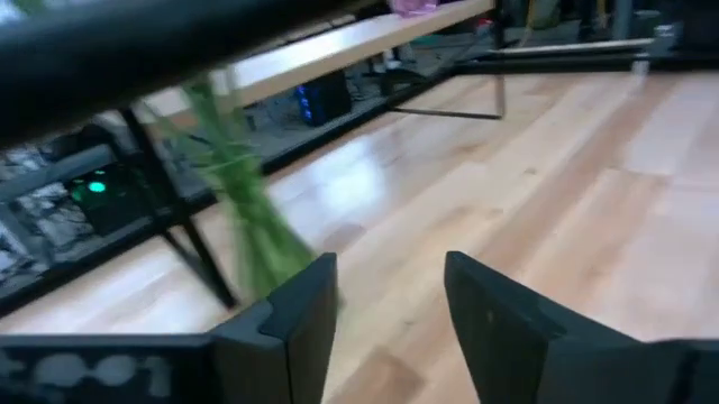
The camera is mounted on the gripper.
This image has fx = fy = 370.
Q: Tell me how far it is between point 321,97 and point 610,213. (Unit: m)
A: 3.338 metres
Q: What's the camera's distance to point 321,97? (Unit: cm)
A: 339.8 centimetres
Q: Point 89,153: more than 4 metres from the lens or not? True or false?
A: false
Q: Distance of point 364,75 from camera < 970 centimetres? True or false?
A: true
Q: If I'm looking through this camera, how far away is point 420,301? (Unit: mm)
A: 239 millimetres
